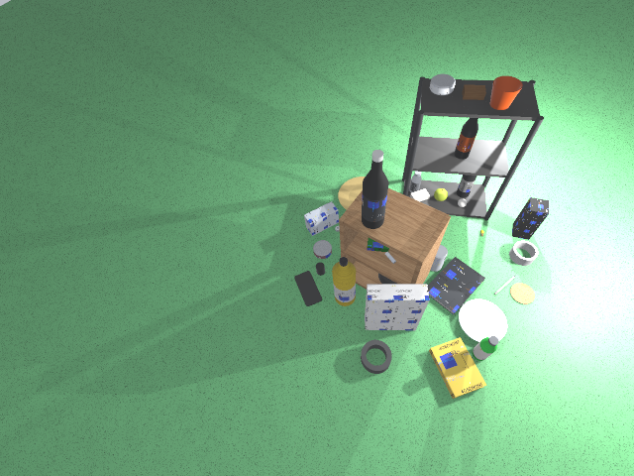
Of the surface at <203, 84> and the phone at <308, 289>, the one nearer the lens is the phone at <308, 289>.
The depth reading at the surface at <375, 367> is one hundred twenty-nine centimetres.
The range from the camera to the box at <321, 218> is one hundred sixty-one centimetres.
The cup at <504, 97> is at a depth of one hundred sixteen centimetres.
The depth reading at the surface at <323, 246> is one hundred sixty centimetres.
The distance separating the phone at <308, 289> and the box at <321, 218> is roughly thirty-two centimetres.
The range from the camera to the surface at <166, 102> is two hundred thirty-six centimetres.
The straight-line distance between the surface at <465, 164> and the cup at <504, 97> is thirty-four centimetres.
